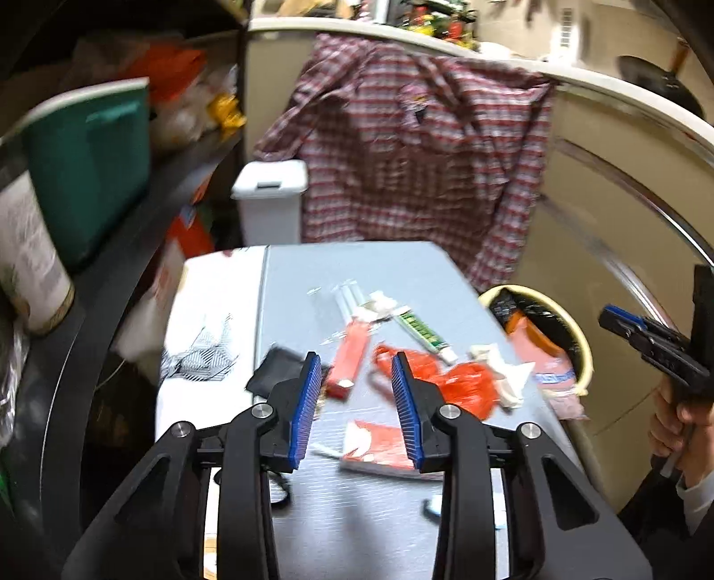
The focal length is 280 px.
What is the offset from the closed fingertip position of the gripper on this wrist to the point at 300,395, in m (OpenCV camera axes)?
(-0.019, 0.002, -0.042)

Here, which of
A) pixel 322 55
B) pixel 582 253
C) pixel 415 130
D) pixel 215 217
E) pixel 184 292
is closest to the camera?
pixel 184 292

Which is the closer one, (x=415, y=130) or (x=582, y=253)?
(x=582, y=253)

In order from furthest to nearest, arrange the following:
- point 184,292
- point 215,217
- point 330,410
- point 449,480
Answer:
point 215,217, point 184,292, point 330,410, point 449,480

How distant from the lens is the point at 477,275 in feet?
2.73

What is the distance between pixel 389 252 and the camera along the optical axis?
506 millimetres

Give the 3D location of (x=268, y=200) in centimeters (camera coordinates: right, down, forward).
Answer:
(-22.3, -22.6, 63.9)

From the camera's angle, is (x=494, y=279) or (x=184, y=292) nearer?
(x=184, y=292)

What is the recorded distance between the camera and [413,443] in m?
0.07

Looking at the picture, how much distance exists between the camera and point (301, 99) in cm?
63.8

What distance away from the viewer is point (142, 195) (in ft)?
0.85

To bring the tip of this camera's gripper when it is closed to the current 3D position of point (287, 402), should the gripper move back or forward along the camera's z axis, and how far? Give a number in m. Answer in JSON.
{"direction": "back", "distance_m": 0.046}

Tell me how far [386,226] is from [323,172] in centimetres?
31.1

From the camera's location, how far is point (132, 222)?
0.22m

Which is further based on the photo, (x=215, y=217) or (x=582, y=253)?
(x=215, y=217)

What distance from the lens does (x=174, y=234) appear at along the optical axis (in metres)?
0.44

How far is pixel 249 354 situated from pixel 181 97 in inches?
22.15

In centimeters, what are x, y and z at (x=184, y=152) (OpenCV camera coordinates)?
(-35.0, -27.8, 42.2)

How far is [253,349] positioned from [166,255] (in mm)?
250

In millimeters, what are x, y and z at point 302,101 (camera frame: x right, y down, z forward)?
(-157, -540, 638)

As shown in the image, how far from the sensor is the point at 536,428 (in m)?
0.06

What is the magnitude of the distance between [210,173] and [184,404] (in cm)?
41.0

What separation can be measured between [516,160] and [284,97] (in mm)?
708

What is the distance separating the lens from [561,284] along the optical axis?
1.869 ft

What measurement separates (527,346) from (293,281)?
424 millimetres

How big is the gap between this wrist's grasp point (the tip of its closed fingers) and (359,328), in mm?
183

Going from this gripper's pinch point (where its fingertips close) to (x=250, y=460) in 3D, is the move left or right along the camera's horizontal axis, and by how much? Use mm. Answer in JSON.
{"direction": "left", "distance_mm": 27}
